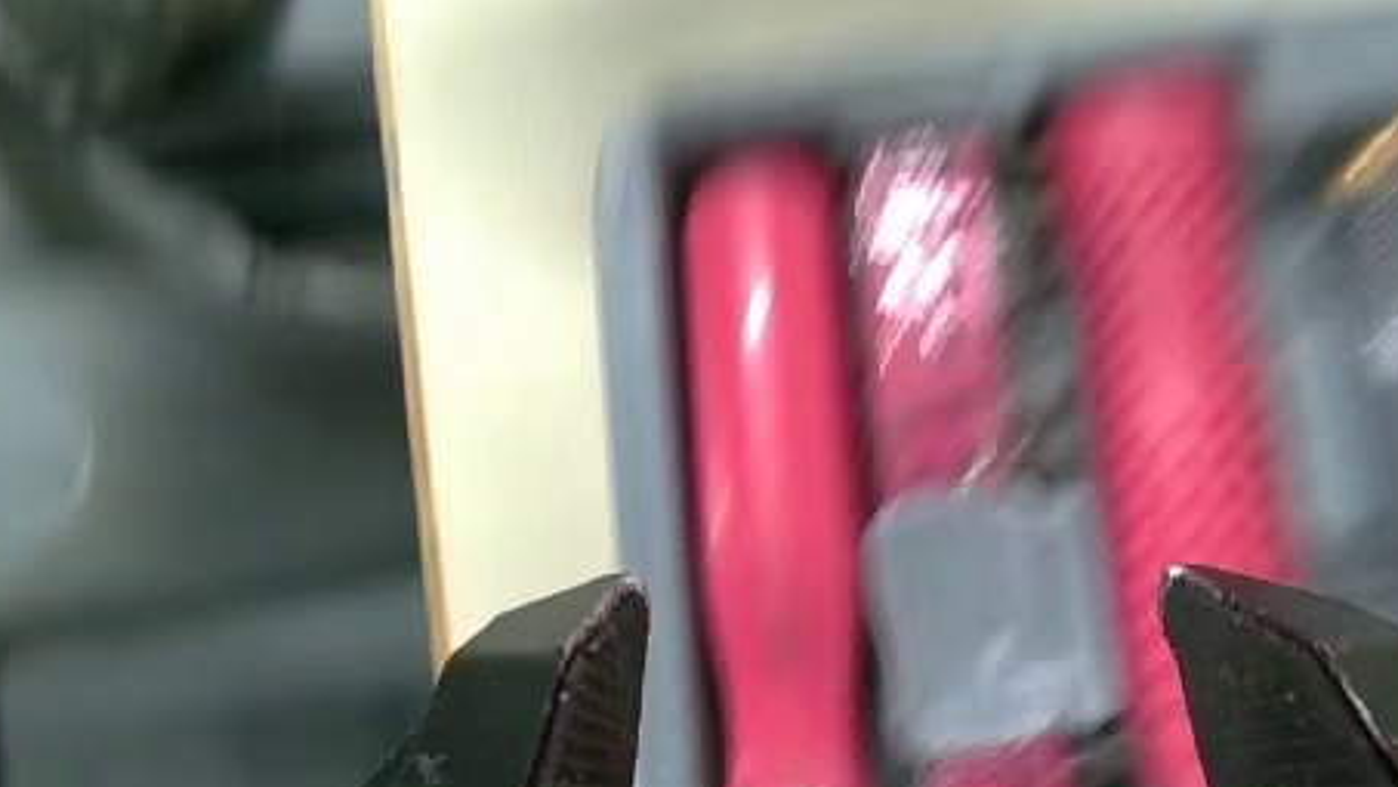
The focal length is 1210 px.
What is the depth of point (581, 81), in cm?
18.9
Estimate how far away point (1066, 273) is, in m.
0.161
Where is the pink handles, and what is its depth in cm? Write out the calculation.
Pixel: (773, 483)
Edge pixels: (694, 495), (863, 488)
Span in the image = sqrt((863 - 694)^2 + (495 - 488)^2) = 169 px
True span: about 2.3 cm
Depth = focal length * true span / span in the image = 1210 * 2.3 / 169 = 16.5 cm
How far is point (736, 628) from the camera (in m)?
0.157
